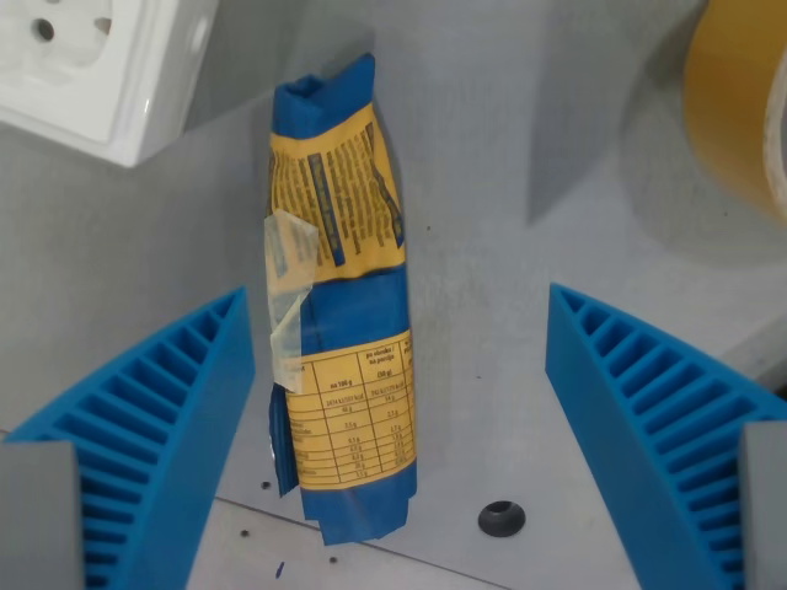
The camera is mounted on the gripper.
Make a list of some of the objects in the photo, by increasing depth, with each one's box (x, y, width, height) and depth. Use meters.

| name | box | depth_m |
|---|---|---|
| white power socket | [0, 0, 219, 167] | 0.168 |
| yellow tape roll | [684, 0, 103, 220] | 0.186 |
| blue and yellow wrapper | [268, 55, 149, 490] | 0.235 |

